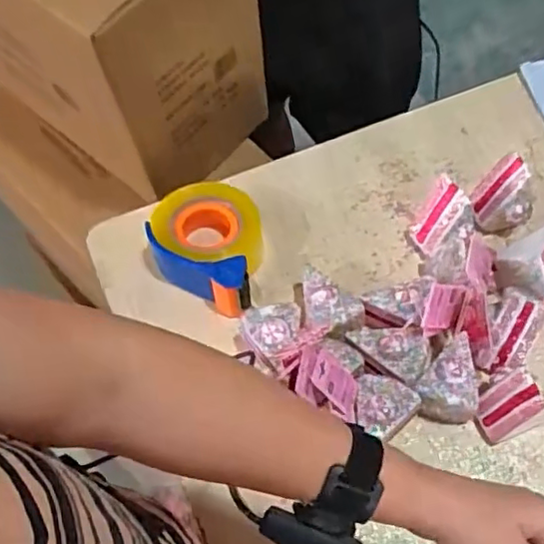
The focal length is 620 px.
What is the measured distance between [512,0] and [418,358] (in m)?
1.851

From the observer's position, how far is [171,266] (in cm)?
72.2

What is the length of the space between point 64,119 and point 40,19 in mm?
196

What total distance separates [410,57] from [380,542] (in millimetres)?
795

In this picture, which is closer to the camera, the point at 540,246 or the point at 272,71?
the point at 540,246

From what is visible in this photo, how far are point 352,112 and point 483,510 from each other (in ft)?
3.013

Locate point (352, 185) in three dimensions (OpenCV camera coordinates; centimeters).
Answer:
(10.5, -10.3, 80.7)

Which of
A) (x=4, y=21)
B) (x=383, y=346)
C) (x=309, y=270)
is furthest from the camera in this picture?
(x=4, y=21)

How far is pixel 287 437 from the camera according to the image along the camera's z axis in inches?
13.61

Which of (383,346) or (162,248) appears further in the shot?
(162,248)

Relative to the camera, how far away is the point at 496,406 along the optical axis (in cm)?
58.7

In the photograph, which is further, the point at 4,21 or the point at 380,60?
the point at 380,60

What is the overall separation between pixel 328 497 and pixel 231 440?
75 mm

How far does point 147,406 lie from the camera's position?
1.080 ft

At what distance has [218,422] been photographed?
1.111ft

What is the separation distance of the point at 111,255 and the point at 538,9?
5.992ft

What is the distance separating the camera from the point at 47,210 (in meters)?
1.085

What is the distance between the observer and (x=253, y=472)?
0.347 metres

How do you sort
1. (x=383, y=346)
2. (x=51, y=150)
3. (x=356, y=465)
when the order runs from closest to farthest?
1. (x=356, y=465)
2. (x=383, y=346)
3. (x=51, y=150)

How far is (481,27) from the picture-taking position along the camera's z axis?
209.1 cm

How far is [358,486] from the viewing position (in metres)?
0.354

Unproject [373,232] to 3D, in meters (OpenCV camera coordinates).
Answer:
(0.128, -0.044, 0.772)

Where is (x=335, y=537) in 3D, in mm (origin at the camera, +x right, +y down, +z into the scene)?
(41, 172, 373)
